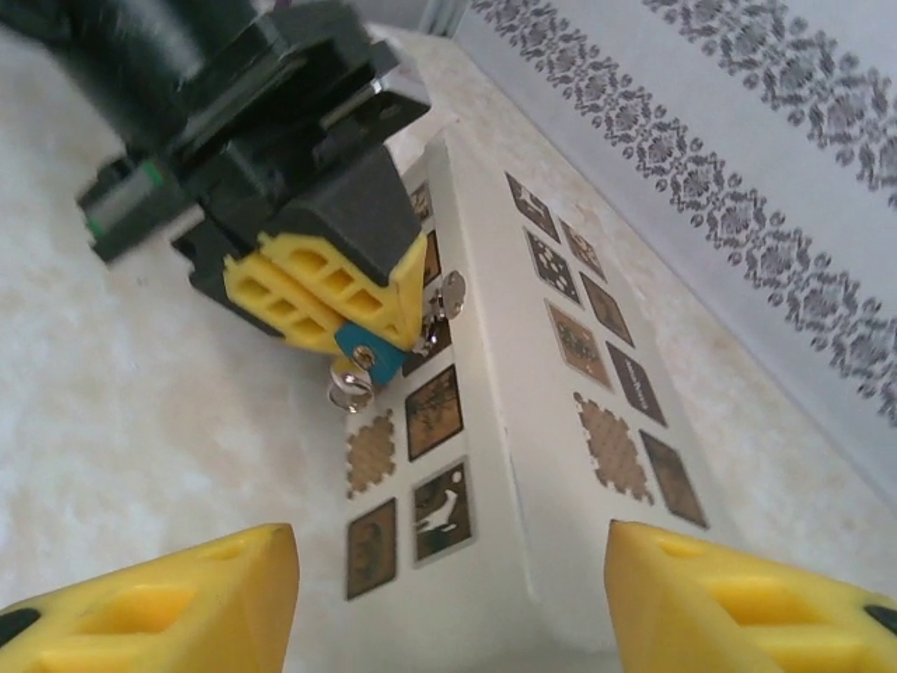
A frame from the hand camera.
Measure the sideways offset of the white box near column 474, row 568 from the jaws.
right: 0.6 cm
Gripper vs the white box in the camera picture: move up or move down to point straight at it?
A) up B) down
B
The white box — how far ahead of the fingertips along the approach axis?
A) 9.6 cm B) 5.8 cm C) 2.1 cm D) 3.5 cm
D
